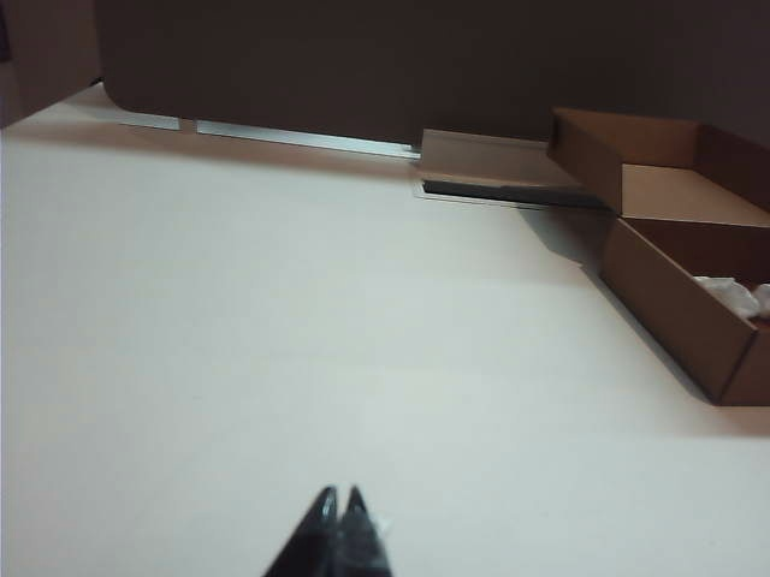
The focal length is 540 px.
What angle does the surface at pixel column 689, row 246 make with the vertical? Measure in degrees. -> About 5°.
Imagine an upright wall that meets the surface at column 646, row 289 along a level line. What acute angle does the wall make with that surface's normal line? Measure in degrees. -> About 89°.
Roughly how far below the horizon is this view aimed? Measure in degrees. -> About 30°.
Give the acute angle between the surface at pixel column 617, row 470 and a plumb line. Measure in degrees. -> About 90°.
